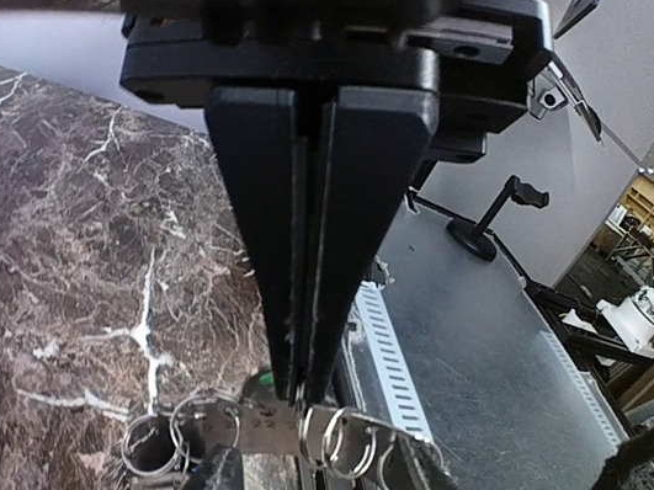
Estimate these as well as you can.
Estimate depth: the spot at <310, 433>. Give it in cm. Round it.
Somewhere near 12 cm.
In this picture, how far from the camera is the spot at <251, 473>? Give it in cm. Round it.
Somewhere near 23 cm.
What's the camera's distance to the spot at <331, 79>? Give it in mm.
About 76 mm from the camera.
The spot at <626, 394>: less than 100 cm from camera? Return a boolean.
False
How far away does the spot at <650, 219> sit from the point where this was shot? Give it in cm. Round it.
It's roughly 413 cm from the lens.
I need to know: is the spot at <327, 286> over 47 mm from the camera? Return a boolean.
True
